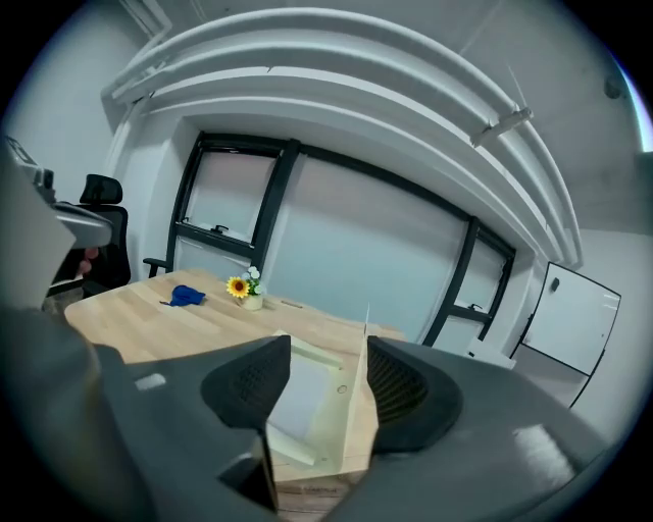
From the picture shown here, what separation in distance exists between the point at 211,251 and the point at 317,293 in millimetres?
956

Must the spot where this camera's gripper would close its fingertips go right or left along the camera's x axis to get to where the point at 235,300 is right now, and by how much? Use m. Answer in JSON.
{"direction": "left", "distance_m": 0.425}

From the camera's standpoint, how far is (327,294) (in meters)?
1.205

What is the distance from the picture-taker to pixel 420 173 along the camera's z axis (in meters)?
0.869

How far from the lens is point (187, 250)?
1.107 metres

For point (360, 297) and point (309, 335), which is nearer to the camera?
point (309, 335)

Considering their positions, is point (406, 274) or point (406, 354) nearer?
point (406, 354)

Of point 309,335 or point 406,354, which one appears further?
point 309,335

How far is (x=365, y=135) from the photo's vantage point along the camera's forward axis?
2.350ft

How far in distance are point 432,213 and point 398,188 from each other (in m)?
0.365

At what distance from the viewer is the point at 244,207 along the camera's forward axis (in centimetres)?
109.2

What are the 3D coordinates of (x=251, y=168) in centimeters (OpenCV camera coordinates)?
(-58.8, -73.2, 102.9)

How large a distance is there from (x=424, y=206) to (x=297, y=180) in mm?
1043

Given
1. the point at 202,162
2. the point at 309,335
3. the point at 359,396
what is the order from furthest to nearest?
the point at 202,162
the point at 309,335
the point at 359,396

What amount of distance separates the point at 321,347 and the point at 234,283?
43.8cm

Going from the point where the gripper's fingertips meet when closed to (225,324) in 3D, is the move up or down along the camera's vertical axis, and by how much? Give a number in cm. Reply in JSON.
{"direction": "down", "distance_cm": 17.8}

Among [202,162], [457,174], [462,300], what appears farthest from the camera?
[462,300]

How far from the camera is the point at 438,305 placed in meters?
1.221

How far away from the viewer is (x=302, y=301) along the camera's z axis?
47.73 inches

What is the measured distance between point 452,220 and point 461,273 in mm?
478

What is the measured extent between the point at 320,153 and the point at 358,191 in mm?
399

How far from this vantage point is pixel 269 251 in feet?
3.780

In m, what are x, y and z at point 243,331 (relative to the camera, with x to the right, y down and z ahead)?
(-0.300, 0.253, 0.488)

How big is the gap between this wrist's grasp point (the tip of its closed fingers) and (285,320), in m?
0.609

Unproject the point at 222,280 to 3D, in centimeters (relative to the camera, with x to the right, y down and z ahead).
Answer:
(-60.2, 11.1, 79.3)

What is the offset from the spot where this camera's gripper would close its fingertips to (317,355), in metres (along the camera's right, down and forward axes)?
(-0.020, 0.241, 0.332)

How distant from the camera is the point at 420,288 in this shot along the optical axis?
120.8 cm
